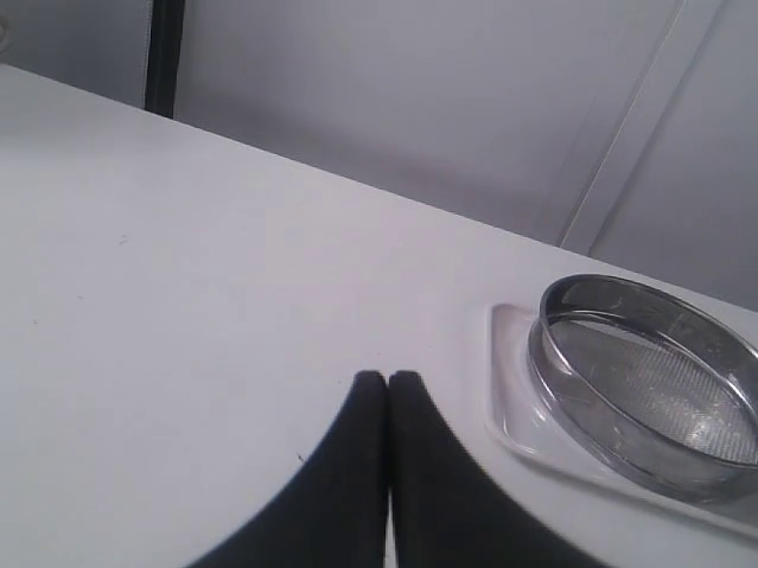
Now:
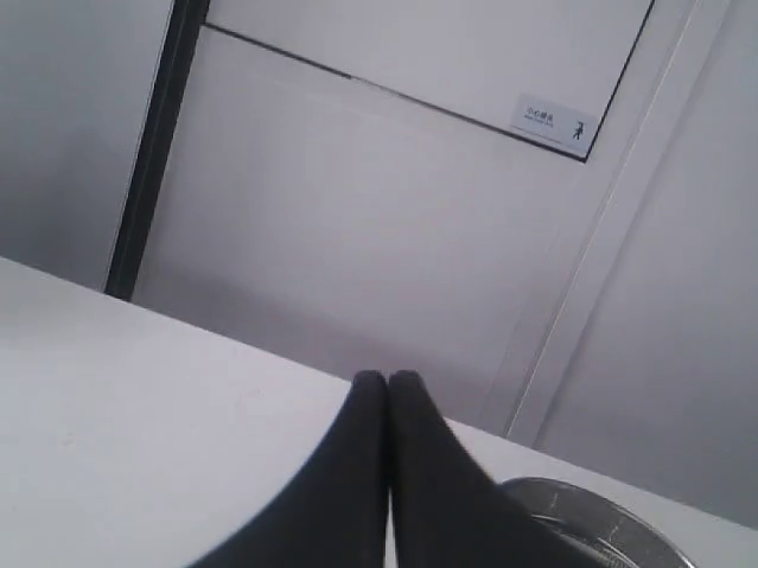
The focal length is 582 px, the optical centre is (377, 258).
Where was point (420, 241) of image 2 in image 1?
[471, 46]
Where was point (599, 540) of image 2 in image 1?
[659, 334]
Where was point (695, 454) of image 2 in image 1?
[757, 264]
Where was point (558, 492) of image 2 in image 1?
[619, 290]
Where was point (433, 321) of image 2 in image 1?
[484, 138]
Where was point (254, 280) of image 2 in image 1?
[293, 101]
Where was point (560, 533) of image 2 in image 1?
[619, 328]
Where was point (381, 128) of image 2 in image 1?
out of view
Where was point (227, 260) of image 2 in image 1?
[263, 80]
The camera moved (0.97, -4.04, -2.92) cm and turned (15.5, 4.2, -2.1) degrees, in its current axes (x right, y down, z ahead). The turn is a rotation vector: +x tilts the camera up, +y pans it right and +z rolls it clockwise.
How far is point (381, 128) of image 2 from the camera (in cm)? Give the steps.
Match in image 1: out of view, so can't triangulate
Estimated depth ≈ 100.0 cm
